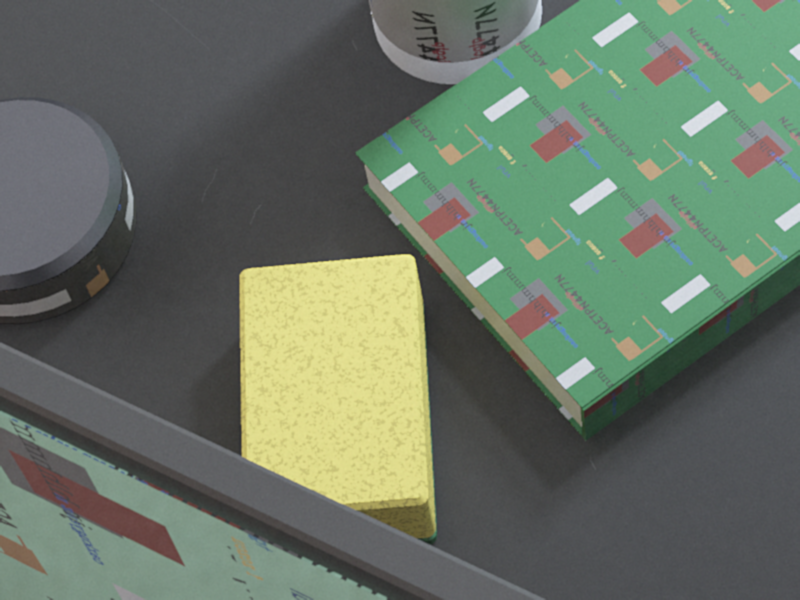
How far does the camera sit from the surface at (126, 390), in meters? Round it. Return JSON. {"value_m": 0.84}
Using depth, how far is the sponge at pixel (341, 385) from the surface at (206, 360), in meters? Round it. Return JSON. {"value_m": 0.08}
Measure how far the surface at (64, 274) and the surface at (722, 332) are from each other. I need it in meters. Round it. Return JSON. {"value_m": 0.24}
